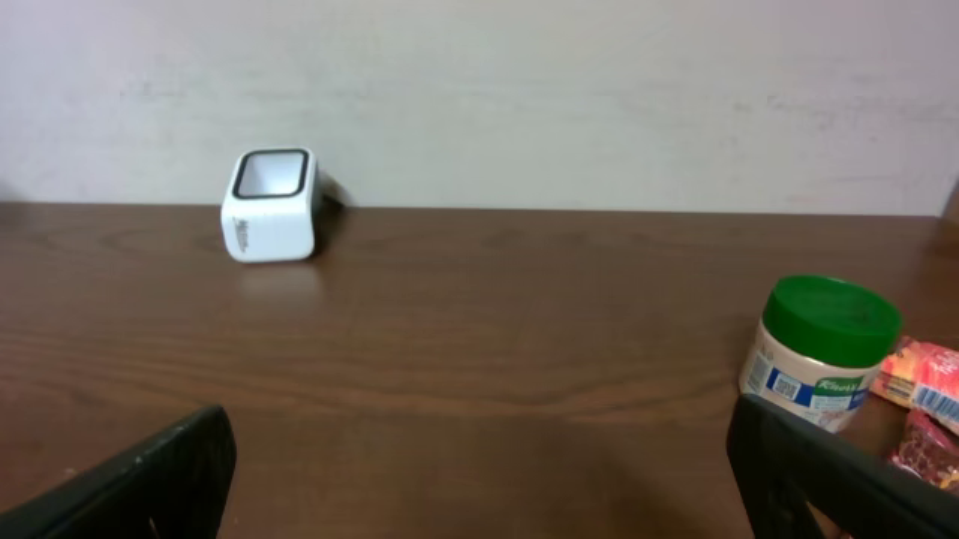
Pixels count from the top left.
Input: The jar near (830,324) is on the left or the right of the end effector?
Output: Right.
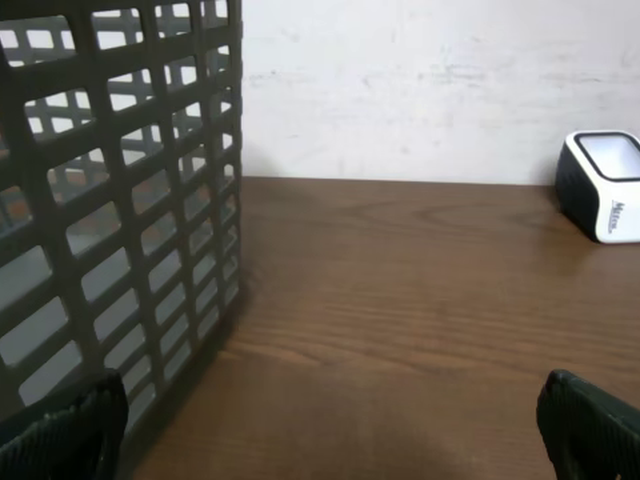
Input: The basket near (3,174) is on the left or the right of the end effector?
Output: Left.
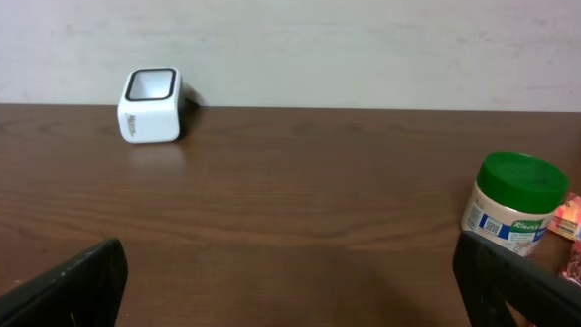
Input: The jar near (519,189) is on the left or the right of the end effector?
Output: Right.
